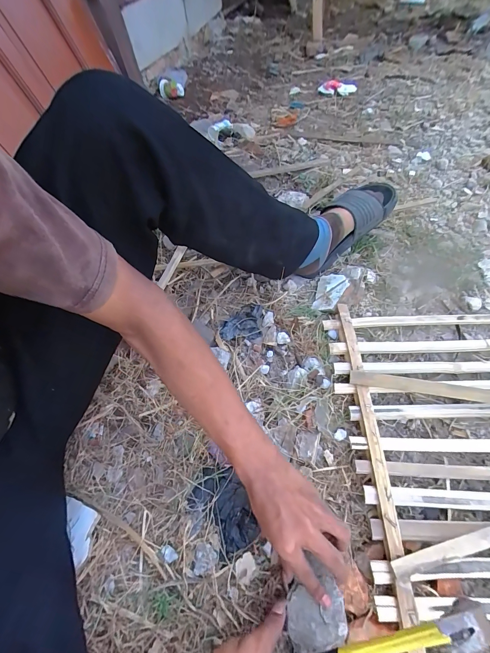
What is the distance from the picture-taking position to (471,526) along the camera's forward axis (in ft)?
1.177

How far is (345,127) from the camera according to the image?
3.376 ft

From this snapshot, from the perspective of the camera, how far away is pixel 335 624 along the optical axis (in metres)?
0.310

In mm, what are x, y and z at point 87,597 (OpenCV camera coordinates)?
(-180, 310, 343)

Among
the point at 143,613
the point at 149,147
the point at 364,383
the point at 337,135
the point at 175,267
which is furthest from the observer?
the point at 337,135

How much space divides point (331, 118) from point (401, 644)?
134.2cm

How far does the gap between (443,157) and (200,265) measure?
82.9 cm

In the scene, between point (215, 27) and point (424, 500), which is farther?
point (215, 27)

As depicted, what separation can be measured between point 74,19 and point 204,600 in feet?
4.117

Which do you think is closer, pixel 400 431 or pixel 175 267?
pixel 400 431

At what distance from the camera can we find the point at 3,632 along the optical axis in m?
0.282

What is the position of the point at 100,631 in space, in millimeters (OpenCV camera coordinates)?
(-157, 332, 326)

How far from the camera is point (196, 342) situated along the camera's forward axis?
1.081ft

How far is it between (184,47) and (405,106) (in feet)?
3.832

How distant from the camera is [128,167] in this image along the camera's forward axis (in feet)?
0.940

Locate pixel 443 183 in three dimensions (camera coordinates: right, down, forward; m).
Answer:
(0.548, -0.395, 0.827)

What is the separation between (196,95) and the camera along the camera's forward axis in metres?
1.256

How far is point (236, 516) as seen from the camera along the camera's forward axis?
38.8 cm

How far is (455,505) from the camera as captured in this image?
0.376m

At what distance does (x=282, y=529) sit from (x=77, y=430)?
34.7 centimetres

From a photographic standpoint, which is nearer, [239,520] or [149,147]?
[149,147]

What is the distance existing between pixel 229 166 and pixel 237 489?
430 millimetres

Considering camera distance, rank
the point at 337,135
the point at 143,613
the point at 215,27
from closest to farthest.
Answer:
the point at 143,613, the point at 337,135, the point at 215,27
